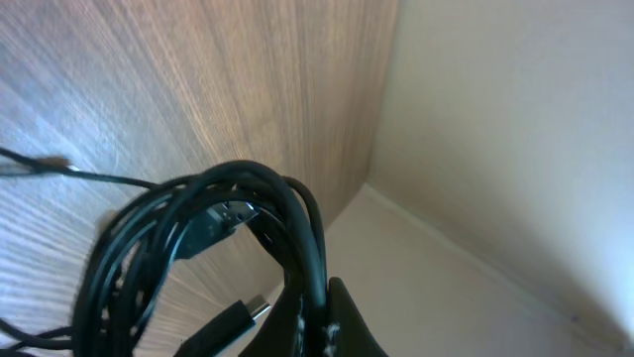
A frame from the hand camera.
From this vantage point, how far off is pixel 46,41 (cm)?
The camera is 17.9 centimetres from pixel 46,41.

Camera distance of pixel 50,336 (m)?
The depth is 0.302 metres.

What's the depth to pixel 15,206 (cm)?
I'd estimate 21.5 centimetres.

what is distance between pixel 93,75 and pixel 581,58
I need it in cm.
They're about 52.5 centimetres apart.

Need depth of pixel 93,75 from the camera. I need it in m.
Around 0.208 metres.

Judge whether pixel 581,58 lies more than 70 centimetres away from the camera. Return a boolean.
false

